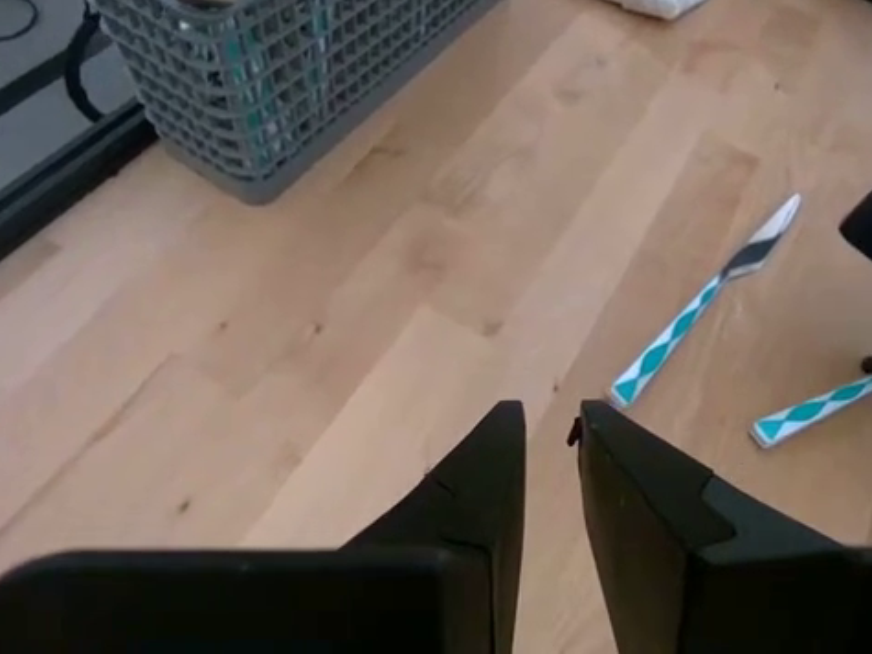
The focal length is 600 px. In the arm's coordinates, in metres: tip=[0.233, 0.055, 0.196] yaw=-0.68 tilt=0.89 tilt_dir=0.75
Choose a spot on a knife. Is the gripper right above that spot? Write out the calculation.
Knife: at (748, 259)
Going straight down, the gripper lands at: (451, 582)
Error right in the image ≈ 0.193 m
Error up in the image ≈ 0.205 m
Image right, in the arm's axes = (cos(yaw), sin(yaw)) = (cos(-0.68), sin(-0.68)) = (0.778, -0.629)
Image up, in the arm's axes = (-sin(yaw), cos(yaw)) = (0.629, 0.778)
Move = error right × image right + error up × image up = 0.193 × (0.778, -0.629) + 0.205 × (0.629, 0.778) = (0.279, 0.038) m
Target = tip + move = (0.233, 0.055) + (0.279, 0.038) = (0.512, 0.093) m
Distance to move = √(0.279² + 0.038²) = 0.282 m
Lined up (within 0.02 m)? 0.282 ≥ 0.02, so no
